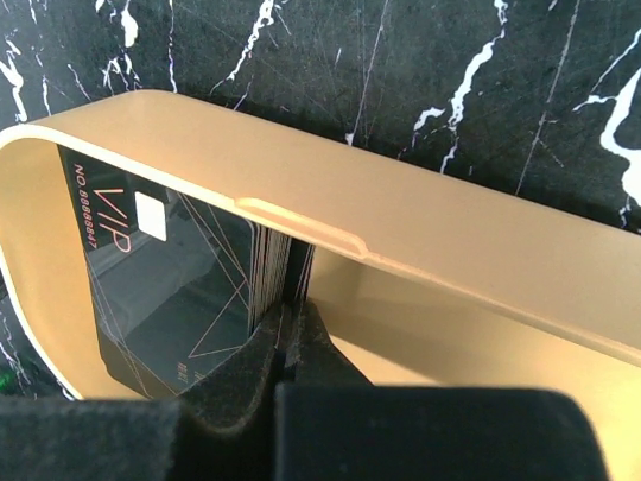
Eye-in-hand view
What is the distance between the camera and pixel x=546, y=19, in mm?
approximately 93 mm

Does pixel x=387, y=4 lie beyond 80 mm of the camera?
yes

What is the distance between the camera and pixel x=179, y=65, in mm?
approximately 137 mm

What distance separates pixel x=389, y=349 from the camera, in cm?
approximately 14.5 cm

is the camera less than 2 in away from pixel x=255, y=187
no

